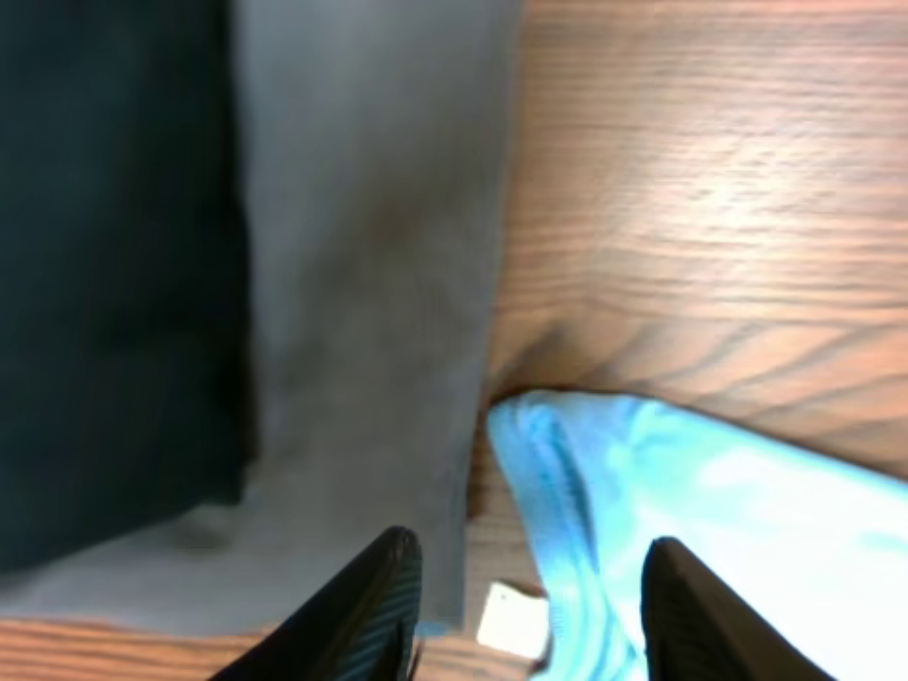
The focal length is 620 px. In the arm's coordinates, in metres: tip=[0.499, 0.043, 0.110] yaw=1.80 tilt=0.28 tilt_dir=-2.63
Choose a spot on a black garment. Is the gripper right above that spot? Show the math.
Black garment: at (89, 235)
Spot straight below the gripper: (560, 381)
Offset right in the picture ≈ -0.080 m
Offset up in the picture ≈ 0.048 m
Picture right, in the arm's axes = (cos(yaw), sin(yaw)) = (cos(1.80), sin(1.80)) = (-0.227, 0.974)
Picture up, in the arm's axes = (-sin(yaw), cos(yaw)) = (-0.974, -0.227)
Move = offset right × picture right + offset up × picture up = -0.080 × (-0.227, 0.974) + 0.048 × (-0.974, -0.227) = (-0.029, -0.089) m
Goal = tip + move = (0.499, 0.043) + (-0.029, -0.089) = (0.470, -0.046) m
Length of the move = √((-0.029)² + (-0.089)²) = 0.094 m
Lined up (within 0.02 m)? 0.094 ≥ 0.02, so no
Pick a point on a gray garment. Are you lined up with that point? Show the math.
Gray garment: at (375, 76)
Spot straight below the gripper: (560, 381)
Offset right in the picture ≈ -0.038 m
Offset up in the picture ≈ 0.083 m
Picture right, in the arm's axes = (cos(yaw), sin(yaw)) = (cos(1.80), sin(1.80)) = (-0.227, 0.974)
Picture up, in the arm's axes = (-sin(yaw), cos(yaw)) = (-0.974, -0.227)
Move = offset right × picture right + offset up × picture up = -0.038 × (-0.227, 0.974) + 0.083 × (-0.974, -0.227) = (-0.072, -0.056) m
Goal = tip + move = (0.499, 0.043) + (-0.072, -0.056) = (0.427, -0.013) m
Length of the move = √((-0.072)² + (-0.056)²) = 0.091 m
Lined up (within 0.02 m)? 0.091 ≥ 0.02, so no
